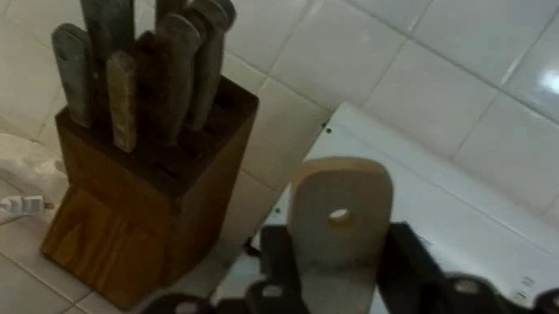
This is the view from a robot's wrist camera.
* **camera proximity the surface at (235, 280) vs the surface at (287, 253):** surface at (287, 253)
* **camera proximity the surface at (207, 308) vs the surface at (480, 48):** surface at (207, 308)
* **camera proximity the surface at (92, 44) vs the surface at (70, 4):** surface at (92, 44)
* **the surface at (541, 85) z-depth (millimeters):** 631
